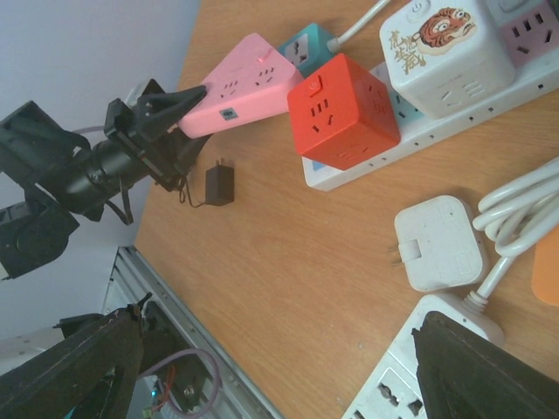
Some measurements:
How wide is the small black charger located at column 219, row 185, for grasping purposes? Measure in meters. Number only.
0.040
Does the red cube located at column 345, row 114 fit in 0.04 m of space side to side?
No.
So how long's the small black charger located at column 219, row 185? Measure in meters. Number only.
0.056
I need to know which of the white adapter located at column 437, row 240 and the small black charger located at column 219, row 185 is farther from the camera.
small black charger
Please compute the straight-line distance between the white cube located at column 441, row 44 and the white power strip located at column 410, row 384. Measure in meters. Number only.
0.215
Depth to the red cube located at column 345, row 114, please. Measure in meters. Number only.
0.234
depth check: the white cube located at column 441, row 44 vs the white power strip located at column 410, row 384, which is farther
white power strip
